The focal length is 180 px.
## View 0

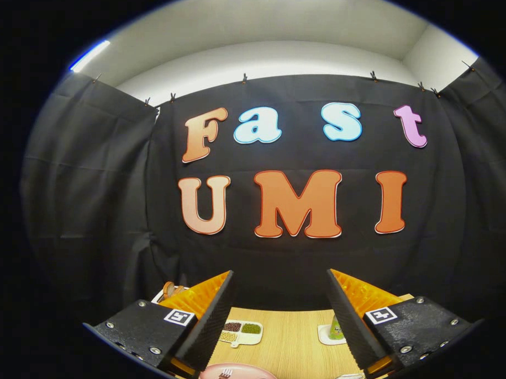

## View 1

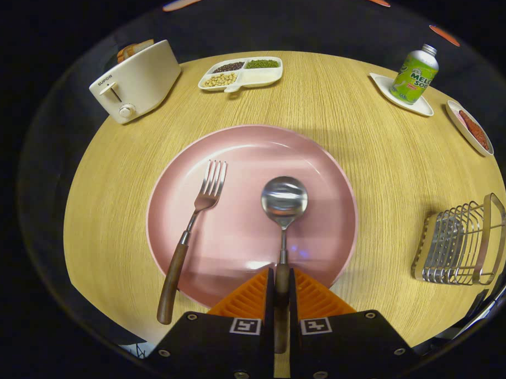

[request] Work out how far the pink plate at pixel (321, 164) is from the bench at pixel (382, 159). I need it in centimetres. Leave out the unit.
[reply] 9.7
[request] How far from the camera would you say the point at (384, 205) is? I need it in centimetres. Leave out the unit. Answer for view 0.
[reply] 58.6
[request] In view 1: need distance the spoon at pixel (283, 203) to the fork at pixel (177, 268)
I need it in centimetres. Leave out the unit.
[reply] 12.1
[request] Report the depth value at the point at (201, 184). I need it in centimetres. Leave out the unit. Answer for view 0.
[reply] 85.9
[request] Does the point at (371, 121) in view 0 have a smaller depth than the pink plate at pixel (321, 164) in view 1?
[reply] No.
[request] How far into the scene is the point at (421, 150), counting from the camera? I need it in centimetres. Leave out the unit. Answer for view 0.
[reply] 53.6
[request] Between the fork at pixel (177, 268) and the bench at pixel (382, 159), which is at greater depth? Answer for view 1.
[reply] bench
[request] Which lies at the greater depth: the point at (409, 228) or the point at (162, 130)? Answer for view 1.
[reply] point at (162, 130)
